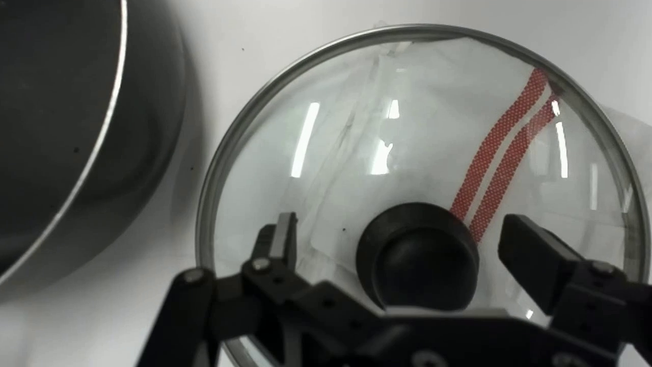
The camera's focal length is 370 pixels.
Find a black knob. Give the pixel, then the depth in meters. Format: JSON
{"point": [423, 265], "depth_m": 0.175}
